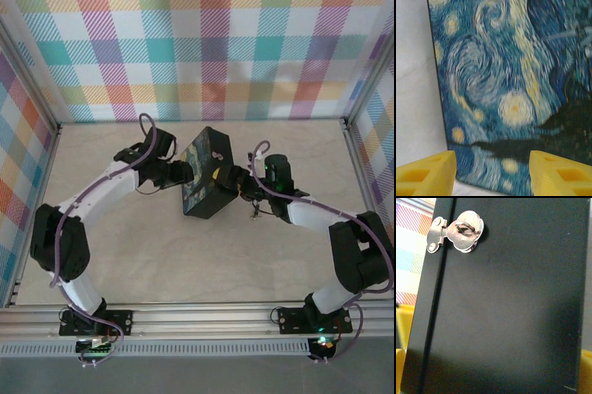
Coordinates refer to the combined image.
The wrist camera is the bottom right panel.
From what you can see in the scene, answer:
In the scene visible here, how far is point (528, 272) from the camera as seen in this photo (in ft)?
0.237

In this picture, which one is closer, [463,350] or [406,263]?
[463,350]

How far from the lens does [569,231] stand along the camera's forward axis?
0.068 meters

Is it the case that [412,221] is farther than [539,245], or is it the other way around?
[412,221]

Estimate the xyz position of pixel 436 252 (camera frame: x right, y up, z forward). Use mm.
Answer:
(-34, 26, 92)

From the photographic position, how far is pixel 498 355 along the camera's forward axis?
7.1cm

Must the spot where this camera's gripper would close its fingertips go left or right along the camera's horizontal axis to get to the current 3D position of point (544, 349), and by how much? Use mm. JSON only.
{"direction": "right", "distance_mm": 25}

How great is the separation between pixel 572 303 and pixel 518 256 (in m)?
0.030

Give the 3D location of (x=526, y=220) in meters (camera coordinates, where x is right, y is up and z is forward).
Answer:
(0.015, 0.035, 0.076)

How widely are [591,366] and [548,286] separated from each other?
0.039 meters

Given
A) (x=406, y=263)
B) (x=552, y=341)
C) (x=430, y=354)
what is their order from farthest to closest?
(x=406, y=263) → (x=430, y=354) → (x=552, y=341)

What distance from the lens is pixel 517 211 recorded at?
7.9 cm

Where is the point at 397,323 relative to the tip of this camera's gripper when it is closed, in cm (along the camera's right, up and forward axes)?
(-8.0, 1.1, 4.3)

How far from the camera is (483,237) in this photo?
0.084 meters

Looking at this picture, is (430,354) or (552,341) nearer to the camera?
(552,341)

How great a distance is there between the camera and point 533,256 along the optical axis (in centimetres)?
7.2

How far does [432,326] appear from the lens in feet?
0.285

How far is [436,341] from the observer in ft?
0.275

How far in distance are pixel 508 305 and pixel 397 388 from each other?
2.87 inches

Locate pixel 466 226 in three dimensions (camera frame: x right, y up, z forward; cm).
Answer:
(-1.4, 3.6, 8.2)

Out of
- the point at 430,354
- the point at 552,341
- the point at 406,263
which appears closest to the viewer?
the point at 552,341

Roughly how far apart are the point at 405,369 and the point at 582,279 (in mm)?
97

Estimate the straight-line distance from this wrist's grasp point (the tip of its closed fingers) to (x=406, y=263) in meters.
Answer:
0.683

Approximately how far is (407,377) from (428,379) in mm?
13

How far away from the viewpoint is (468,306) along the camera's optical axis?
81mm

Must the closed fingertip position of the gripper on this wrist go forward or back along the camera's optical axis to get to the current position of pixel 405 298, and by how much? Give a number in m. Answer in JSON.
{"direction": "forward", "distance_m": 0.558}

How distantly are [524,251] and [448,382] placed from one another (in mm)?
73
